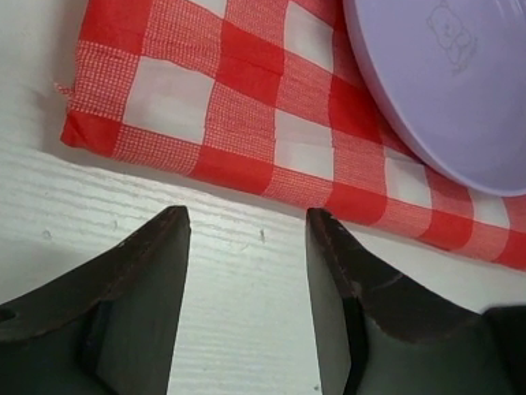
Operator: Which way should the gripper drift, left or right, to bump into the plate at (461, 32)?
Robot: right
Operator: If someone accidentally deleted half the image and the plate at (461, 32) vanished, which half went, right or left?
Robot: right
